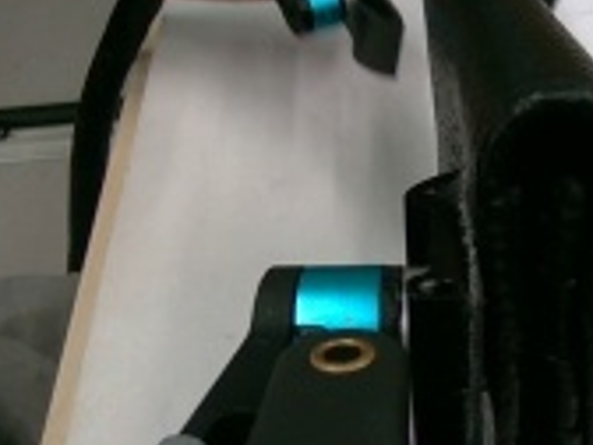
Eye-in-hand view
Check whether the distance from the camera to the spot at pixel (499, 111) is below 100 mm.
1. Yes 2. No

1

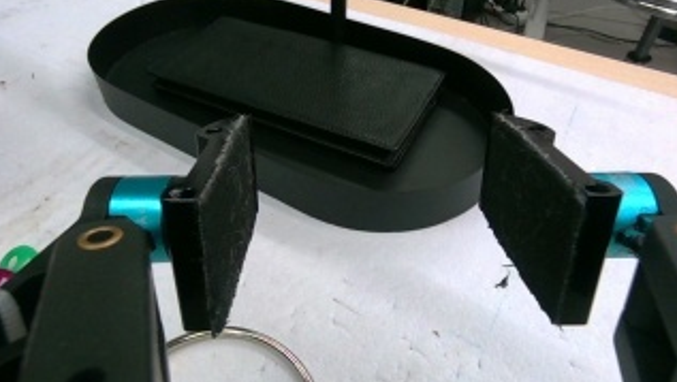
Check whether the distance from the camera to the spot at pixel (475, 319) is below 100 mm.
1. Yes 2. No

2

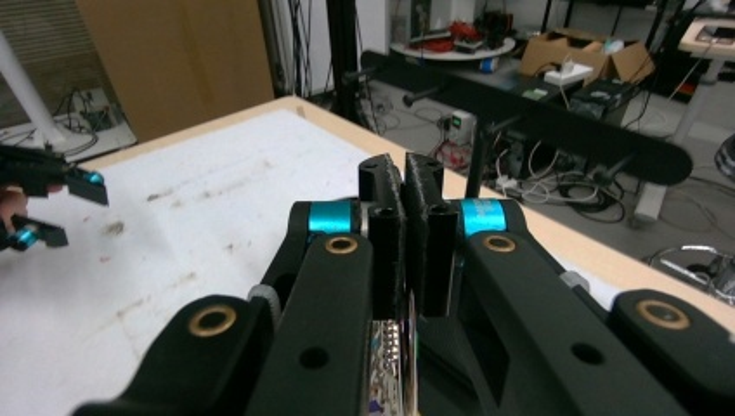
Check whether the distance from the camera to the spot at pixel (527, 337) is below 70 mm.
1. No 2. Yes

2

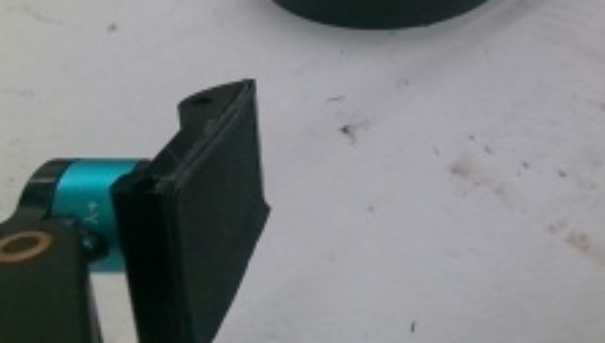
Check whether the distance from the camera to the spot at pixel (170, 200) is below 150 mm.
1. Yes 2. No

1

